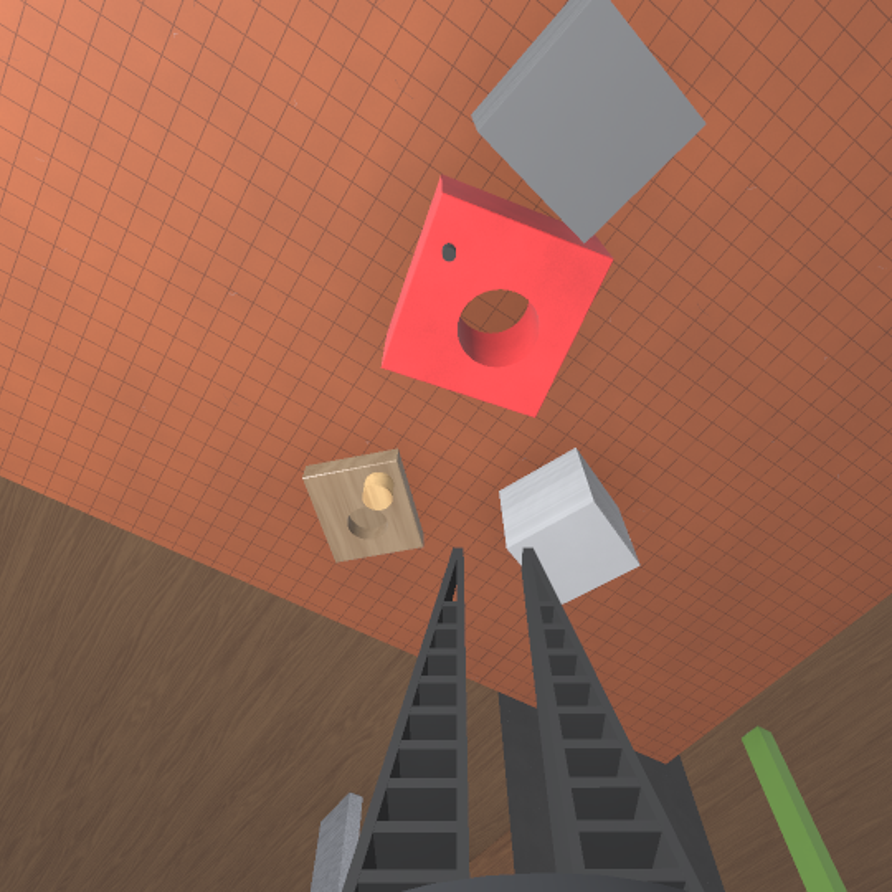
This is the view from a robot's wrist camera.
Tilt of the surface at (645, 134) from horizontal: 0 deg
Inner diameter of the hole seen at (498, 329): 0.038 m
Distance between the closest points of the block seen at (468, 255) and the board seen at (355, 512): 0.065 m
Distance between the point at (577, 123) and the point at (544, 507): 0.194 m
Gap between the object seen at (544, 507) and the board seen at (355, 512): 0.052 m
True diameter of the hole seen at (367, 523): 0.024 m
